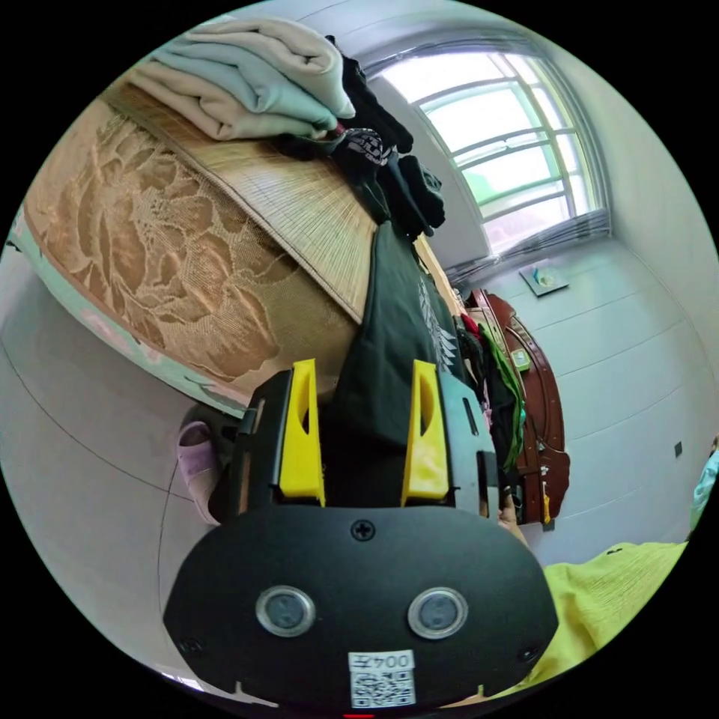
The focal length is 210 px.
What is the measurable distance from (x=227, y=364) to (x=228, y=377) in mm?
26

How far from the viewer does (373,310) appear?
257 millimetres

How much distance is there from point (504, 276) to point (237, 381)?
3.353 m

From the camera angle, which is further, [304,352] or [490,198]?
[490,198]

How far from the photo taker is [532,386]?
5.124 ft

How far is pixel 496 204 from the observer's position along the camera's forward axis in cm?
184.3

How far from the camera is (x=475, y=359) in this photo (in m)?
0.984

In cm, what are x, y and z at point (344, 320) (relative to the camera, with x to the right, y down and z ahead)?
(-1.8, -5.0, 23.0)

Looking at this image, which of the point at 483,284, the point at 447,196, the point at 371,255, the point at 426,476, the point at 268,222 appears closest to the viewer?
the point at 426,476

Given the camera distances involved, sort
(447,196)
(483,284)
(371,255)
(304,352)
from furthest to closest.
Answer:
(483,284), (447,196), (371,255), (304,352)

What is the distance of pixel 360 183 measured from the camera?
40.1 centimetres

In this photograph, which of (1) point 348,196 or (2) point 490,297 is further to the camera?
(2) point 490,297

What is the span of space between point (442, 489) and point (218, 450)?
65.4cm

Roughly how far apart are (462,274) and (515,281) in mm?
763

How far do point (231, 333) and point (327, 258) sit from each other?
0.136 m

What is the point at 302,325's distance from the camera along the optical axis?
207 millimetres

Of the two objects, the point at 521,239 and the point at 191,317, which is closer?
the point at 191,317

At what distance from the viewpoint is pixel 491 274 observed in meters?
2.487

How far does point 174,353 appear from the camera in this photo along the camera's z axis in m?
0.184

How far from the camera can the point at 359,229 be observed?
1.171 feet

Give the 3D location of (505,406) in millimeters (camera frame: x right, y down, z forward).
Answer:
(714, 199, 896)

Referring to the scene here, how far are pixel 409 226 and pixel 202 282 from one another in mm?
864

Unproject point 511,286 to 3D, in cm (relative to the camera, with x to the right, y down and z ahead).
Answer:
(201.5, -106.5, 228.6)
